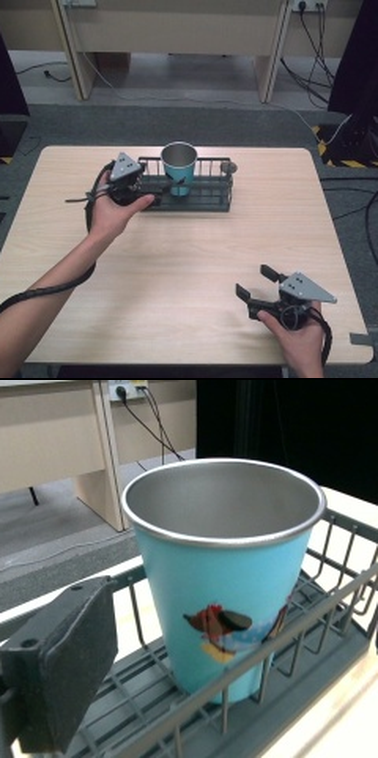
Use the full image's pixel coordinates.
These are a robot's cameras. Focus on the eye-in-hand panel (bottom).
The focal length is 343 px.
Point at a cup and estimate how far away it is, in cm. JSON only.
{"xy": [225, 576], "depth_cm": 12.8}
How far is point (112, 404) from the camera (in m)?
1.431
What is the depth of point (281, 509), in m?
0.174
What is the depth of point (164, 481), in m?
0.175
